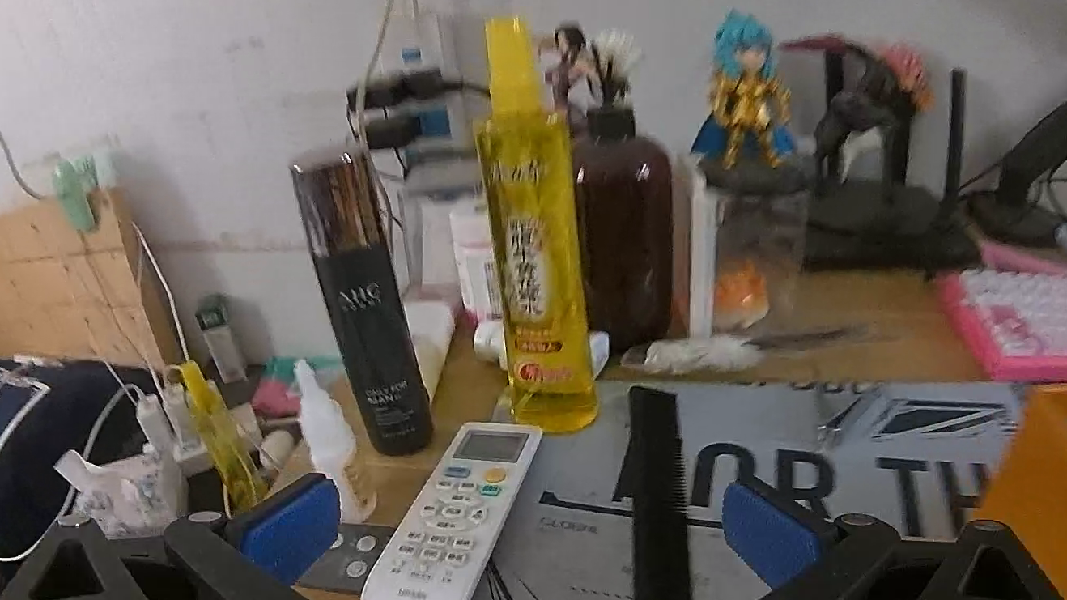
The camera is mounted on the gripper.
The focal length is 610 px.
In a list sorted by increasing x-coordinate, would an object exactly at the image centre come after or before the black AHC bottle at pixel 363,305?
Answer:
after
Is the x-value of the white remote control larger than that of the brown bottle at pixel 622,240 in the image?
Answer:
no
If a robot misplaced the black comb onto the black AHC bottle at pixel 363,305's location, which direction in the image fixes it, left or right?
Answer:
right
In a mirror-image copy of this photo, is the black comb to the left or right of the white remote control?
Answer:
left
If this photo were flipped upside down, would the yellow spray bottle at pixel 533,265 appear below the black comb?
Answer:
yes
